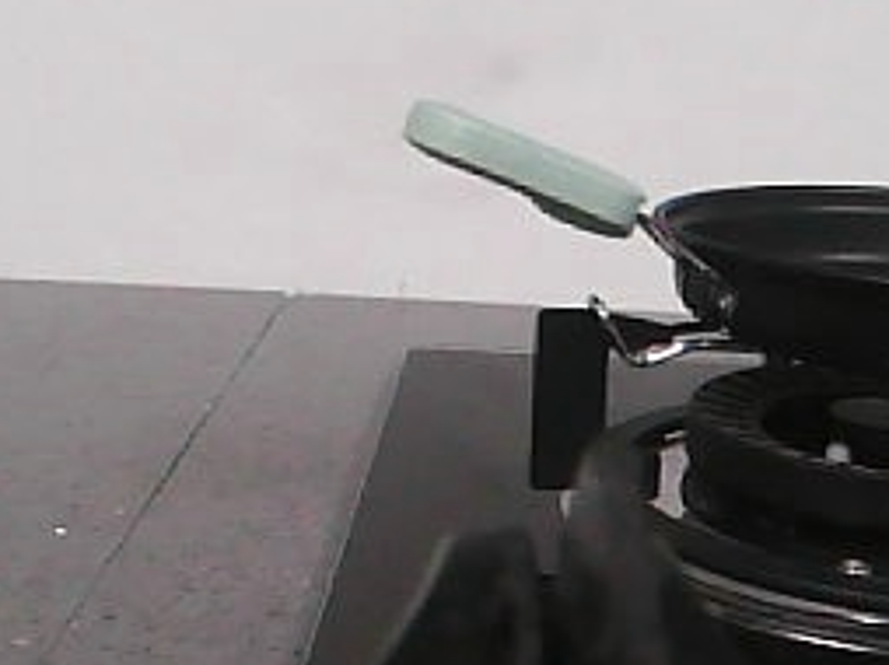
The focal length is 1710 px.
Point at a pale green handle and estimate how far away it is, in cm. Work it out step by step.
Position in the image: (575, 187)
Opposite edges: (407, 118), (638, 218)
Size in pixels = √((638 - 407)² + (218 - 118)²) = 252 px
Actual size ≈ 6.2 cm
Distance = focal length · actual size / size in pixels = 1710 · 6.2 / 252 = 42.1 cm
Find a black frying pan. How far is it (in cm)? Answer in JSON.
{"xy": [761, 271], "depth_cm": 41.8}
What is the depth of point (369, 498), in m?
0.51
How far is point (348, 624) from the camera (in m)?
0.42
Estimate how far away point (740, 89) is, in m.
0.74
